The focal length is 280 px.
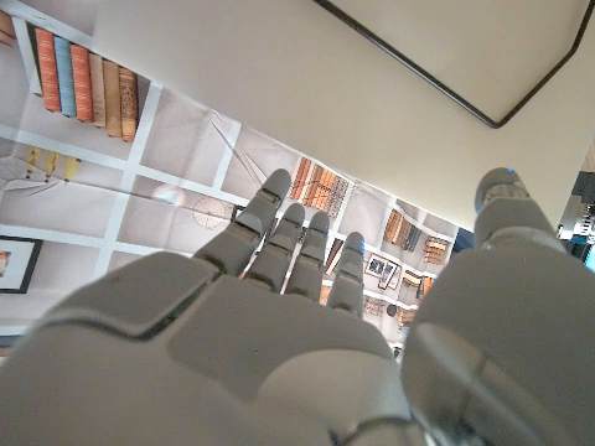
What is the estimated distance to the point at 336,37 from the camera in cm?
14.7

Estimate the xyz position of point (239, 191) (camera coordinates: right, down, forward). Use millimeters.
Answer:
(-126, -64, 637)

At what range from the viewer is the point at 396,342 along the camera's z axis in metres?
1.11

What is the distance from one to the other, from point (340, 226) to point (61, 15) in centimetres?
66.0

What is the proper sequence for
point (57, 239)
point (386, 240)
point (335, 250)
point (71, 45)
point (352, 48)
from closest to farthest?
point (352, 48), point (71, 45), point (57, 239), point (335, 250), point (386, 240)

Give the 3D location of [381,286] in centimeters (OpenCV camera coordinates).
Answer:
(31.1, 21.8, 98.2)

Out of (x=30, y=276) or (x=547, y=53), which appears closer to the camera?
(x=547, y=53)

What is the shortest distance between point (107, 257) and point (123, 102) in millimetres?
259

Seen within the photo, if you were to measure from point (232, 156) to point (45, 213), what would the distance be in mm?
320

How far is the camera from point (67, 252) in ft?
1.70

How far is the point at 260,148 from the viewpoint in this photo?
0.64 meters

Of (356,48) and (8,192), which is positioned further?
(8,192)

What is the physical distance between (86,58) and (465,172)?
1.846 ft

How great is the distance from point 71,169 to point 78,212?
0.07 m

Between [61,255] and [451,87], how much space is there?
0.62 m

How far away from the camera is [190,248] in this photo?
0.61m

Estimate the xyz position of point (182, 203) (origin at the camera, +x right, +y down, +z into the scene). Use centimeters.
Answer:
(-22.9, -3.5, 58.7)

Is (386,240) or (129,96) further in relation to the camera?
(386,240)

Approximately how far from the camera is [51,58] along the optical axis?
1.481ft

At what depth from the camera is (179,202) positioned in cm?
58.3

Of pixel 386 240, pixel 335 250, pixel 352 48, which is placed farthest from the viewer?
pixel 386 240

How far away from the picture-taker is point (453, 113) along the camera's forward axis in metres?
0.17

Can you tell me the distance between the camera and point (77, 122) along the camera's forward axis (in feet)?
1.58
